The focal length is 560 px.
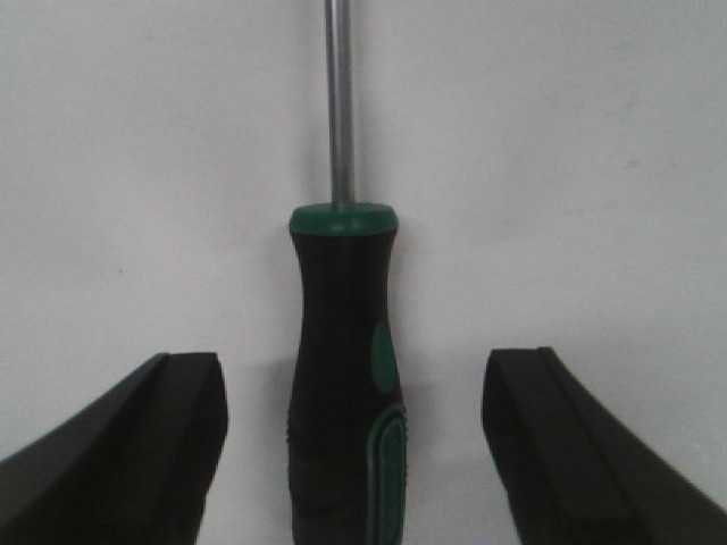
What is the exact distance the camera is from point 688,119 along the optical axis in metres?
0.146

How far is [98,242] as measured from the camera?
0.497 ft

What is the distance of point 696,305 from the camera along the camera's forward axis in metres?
0.155

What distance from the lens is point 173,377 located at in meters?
0.100

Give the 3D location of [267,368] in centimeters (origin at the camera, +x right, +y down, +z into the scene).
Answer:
(-2.4, 3.4, 15.6)

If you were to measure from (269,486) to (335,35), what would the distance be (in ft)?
0.403

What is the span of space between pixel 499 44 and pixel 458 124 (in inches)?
0.84

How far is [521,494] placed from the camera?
87 millimetres

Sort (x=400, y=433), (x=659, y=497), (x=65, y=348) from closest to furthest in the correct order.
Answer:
(x=659, y=497)
(x=400, y=433)
(x=65, y=348)

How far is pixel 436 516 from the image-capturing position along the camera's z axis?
161 millimetres

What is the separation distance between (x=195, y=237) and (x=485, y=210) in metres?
0.077

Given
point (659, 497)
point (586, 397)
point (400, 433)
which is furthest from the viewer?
point (400, 433)

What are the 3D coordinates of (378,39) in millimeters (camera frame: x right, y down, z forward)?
(7, -52, 140)

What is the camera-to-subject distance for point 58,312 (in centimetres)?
15.5

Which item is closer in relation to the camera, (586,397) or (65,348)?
(586,397)

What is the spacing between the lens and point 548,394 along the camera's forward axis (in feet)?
0.300

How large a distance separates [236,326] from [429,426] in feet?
0.198

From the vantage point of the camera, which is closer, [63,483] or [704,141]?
[63,483]

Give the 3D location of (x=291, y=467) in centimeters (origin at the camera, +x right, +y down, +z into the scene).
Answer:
(-1.5, 5.4, 13.8)

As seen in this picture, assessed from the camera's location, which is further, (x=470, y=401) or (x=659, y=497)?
(x=470, y=401)

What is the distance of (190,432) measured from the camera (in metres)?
0.090

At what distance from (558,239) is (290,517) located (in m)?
0.108

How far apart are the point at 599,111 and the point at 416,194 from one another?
5.1 cm
